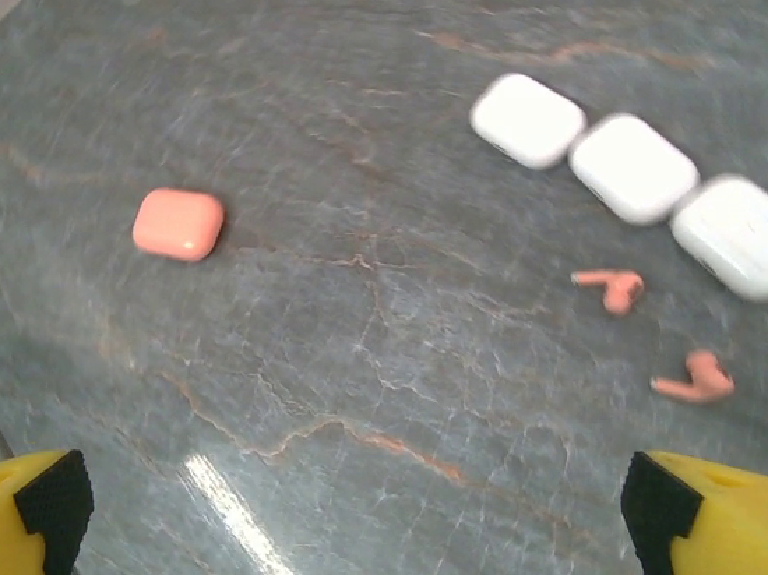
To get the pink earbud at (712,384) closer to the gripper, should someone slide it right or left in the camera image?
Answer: left
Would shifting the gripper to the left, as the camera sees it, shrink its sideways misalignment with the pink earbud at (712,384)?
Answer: no
